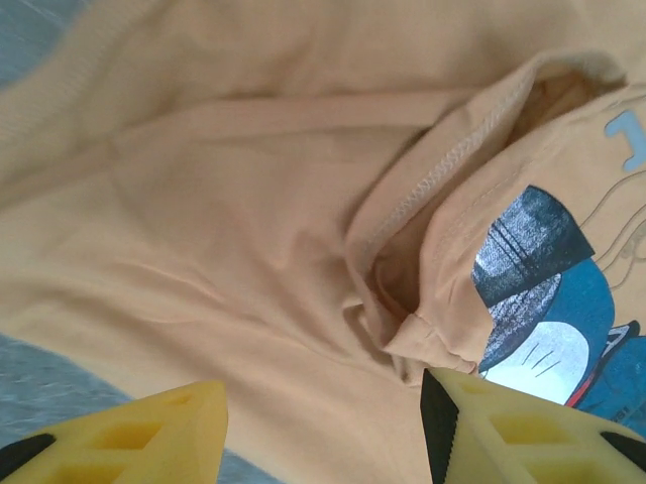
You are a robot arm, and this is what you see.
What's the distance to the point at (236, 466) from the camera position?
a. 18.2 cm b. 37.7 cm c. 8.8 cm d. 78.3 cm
a
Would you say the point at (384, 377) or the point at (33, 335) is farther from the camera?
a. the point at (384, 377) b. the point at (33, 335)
a
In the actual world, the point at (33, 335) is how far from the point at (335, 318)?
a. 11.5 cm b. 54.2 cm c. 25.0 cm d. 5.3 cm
a
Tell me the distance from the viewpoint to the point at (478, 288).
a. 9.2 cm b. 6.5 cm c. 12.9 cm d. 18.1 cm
d
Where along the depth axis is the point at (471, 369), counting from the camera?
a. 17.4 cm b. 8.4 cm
a
